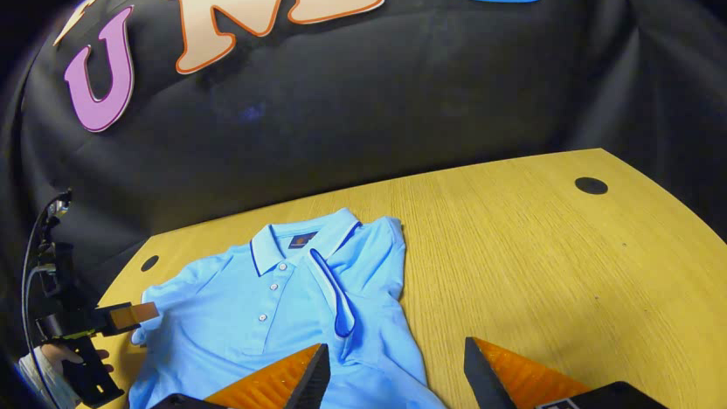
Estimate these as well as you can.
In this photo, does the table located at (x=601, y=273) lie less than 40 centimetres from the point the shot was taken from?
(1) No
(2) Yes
2
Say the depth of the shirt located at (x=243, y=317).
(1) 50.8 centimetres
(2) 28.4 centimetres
2
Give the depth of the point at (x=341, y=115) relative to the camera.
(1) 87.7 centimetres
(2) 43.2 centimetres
2
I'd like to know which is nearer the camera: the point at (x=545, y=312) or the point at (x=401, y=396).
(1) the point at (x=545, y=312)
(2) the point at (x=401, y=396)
2
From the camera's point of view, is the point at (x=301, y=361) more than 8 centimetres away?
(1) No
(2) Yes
2
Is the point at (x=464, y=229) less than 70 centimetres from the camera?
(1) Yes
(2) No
1
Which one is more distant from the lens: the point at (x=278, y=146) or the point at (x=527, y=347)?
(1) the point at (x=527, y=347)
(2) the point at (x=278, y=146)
2
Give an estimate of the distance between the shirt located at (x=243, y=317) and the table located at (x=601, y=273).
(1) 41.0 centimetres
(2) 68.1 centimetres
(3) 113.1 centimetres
1
